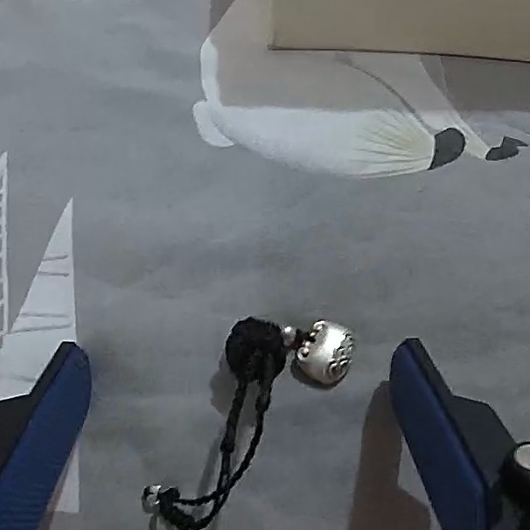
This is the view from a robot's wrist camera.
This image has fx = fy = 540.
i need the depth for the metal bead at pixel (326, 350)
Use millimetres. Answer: It's roughly 125 millimetres from the lens.
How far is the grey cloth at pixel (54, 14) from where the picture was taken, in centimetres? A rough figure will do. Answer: Roughly 19 centimetres.
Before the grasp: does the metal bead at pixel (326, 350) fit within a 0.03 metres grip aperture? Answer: yes
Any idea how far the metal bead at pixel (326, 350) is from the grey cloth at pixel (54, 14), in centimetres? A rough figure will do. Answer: roughly 16 centimetres
